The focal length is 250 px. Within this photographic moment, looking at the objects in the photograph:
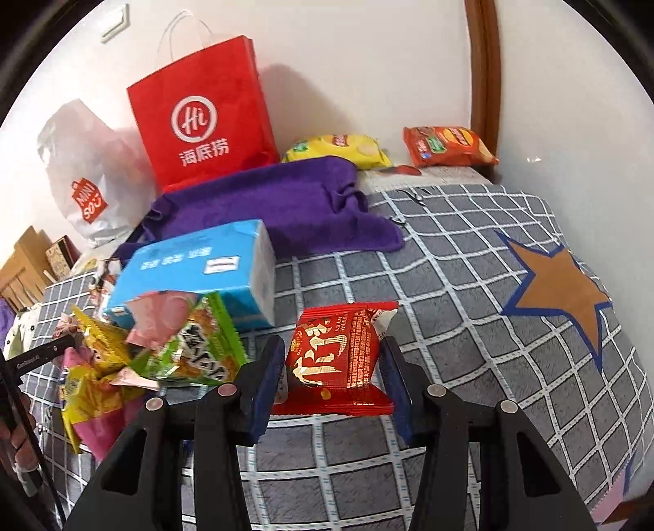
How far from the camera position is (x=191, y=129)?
0.32 meters

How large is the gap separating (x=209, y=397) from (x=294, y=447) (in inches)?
3.50

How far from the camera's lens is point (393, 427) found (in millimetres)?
131

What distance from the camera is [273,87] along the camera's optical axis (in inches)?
15.06

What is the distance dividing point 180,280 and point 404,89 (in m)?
0.54

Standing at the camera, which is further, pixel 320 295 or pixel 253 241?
pixel 320 295

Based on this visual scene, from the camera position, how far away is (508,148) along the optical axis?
0.40 m

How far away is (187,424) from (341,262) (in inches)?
7.95

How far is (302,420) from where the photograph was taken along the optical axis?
0.469ft

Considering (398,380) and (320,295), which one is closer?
(398,380)

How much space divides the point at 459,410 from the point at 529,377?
128 mm

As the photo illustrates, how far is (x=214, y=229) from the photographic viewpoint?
8.12 inches

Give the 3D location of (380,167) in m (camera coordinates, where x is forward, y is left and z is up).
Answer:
(0.412, -0.087, 0.197)

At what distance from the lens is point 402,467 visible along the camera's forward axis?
11.2cm

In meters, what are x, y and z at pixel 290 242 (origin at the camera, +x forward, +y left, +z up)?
(0.244, 0.041, 0.036)

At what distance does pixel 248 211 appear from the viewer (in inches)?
13.27

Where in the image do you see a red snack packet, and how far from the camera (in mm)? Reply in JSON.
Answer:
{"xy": [339, 355], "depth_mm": 99}

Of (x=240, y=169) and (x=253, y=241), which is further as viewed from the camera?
(x=240, y=169)
